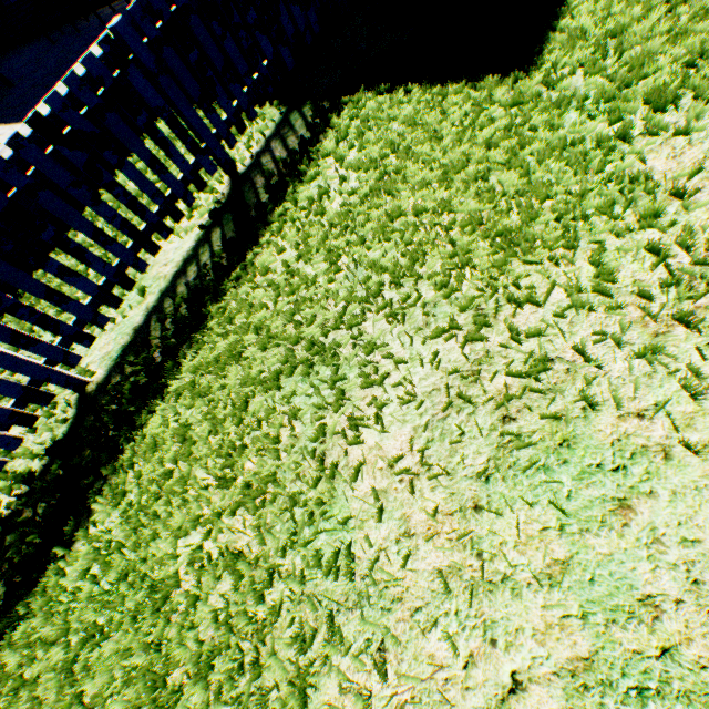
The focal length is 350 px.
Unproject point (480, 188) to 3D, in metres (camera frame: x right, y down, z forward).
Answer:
(0.87, -1.14, 2.45)

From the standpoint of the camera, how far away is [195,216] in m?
3.82

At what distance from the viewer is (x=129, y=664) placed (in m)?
2.03

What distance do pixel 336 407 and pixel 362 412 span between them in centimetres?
21

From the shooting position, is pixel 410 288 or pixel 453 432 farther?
pixel 410 288

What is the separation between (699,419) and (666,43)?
2.51m

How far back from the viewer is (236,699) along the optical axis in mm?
1749

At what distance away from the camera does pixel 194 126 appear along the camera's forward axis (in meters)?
3.39

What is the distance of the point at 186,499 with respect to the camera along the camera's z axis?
2.33 m

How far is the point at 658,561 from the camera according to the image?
55.1 inches

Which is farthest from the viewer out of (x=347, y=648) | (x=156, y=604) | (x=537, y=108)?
(x=537, y=108)

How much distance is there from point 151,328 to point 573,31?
416 centimetres

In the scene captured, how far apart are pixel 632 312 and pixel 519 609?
1506mm

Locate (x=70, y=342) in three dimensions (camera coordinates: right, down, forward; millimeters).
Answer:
(-2499, -102, 3117)

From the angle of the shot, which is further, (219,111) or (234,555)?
(219,111)

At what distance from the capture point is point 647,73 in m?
2.32

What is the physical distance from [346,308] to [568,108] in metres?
2.11

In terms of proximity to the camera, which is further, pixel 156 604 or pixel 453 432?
pixel 156 604

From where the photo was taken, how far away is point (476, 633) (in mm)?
1519

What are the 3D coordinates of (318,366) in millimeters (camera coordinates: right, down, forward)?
(-244, 79, 2402)

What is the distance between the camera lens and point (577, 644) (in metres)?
1.39

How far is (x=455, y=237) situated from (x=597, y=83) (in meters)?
1.47

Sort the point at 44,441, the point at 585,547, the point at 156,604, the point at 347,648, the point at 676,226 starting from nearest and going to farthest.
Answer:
the point at 585,547 → the point at 347,648 → the point at 676,226 → the point at 156,604 → the point at 44,441
